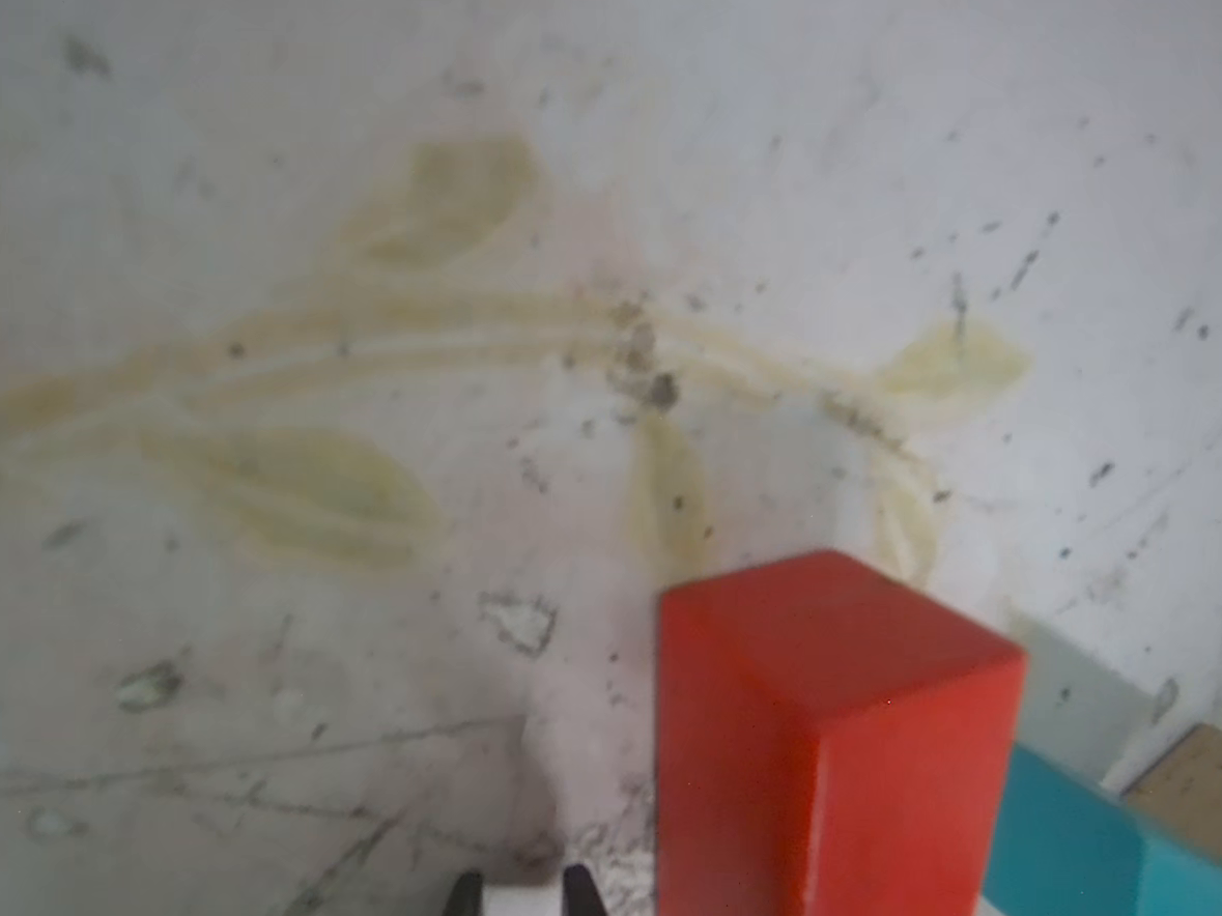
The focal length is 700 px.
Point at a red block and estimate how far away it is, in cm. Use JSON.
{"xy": [832, 693], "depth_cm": 7.1}
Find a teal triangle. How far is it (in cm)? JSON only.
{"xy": [1192, 900], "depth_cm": 10.9}
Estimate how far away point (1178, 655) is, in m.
0.145
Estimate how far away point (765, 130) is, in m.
0.078
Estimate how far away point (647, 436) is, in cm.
8.4
